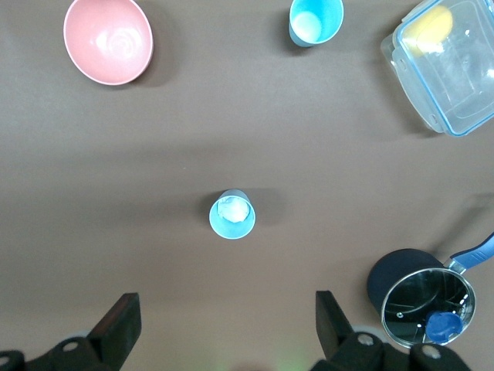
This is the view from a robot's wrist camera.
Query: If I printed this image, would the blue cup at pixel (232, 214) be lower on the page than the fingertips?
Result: No.
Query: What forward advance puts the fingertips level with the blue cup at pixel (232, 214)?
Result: I'd say 16 in.
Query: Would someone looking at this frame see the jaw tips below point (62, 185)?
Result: Yes.
